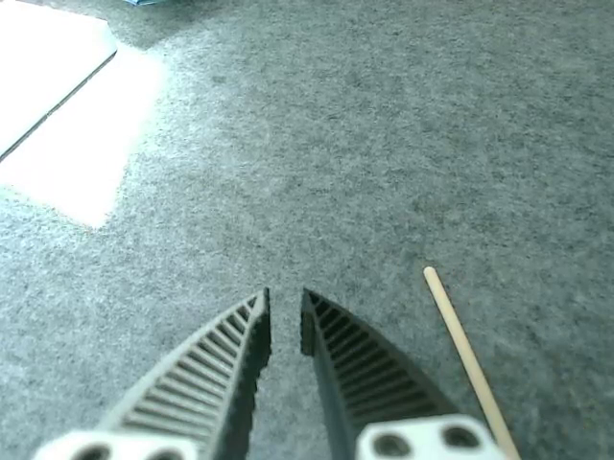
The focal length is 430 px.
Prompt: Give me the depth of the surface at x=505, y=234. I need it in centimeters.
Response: Around 21.8 centimeters.

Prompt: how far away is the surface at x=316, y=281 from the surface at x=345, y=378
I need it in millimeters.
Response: Roughly 111 millimeters.

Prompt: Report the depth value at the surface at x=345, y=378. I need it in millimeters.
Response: Somewhere near 98 millimeters.

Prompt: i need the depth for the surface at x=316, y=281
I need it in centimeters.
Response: Around 20.8 centimeters.

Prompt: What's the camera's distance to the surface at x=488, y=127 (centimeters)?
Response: 26.1 centimeters, roughly.

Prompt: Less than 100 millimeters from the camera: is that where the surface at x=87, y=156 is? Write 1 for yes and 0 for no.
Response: 0

